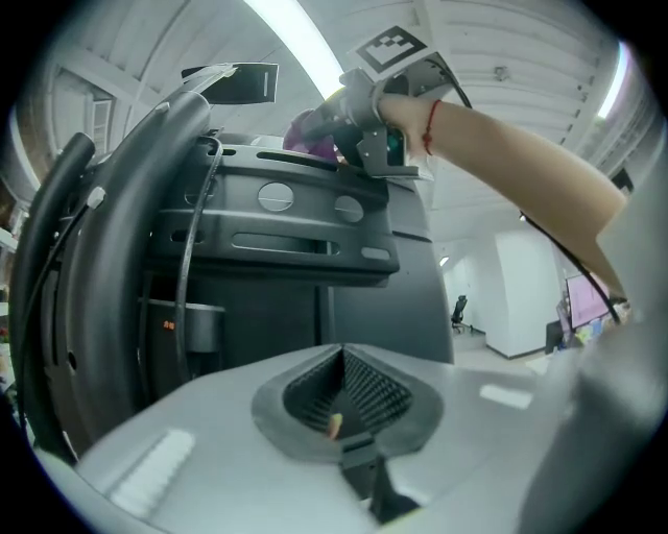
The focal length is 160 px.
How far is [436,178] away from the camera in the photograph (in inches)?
66.59

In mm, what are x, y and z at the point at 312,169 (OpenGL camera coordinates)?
(-24, 94, -138)

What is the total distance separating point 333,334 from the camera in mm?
186

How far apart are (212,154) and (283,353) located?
222 mm

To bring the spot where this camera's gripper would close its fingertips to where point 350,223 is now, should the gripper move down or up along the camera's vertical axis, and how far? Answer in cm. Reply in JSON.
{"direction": "up", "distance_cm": 9.2}

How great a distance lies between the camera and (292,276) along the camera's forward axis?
0.121 m

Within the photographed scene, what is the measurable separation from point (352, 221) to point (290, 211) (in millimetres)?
55

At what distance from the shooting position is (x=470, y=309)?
347.3 cm

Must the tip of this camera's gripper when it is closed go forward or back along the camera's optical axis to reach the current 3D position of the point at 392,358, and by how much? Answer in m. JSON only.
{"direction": "back", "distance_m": 0.033}

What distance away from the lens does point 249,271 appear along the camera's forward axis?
109mm

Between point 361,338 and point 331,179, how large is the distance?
192mm

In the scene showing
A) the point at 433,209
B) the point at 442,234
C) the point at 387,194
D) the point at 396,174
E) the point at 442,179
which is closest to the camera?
the point at 396,174

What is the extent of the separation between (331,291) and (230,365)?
15.0cm

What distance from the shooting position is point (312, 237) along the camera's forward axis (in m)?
0.123

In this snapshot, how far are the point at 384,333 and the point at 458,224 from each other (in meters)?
3.615

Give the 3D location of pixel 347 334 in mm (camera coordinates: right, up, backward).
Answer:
(13, -87, -192)

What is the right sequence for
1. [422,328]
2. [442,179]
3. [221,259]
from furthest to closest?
[442,179] > [422,328] > [221,259]

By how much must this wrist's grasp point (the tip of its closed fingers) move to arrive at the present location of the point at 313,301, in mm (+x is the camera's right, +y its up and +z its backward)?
(-37, 9, -81)

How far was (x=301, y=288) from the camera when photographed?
0.192 m

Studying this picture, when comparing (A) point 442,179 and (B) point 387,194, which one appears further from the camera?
(A) point 442,179

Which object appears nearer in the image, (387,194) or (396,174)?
(396,174)

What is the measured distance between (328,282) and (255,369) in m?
0.085

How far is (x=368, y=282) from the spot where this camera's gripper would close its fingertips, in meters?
0.057

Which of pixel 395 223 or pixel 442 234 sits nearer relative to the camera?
pixel 395 223

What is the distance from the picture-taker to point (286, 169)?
0.129 meters

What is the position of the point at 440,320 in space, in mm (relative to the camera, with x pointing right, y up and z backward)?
(192, -101, -253)

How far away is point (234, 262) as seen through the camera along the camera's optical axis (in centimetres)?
10.0
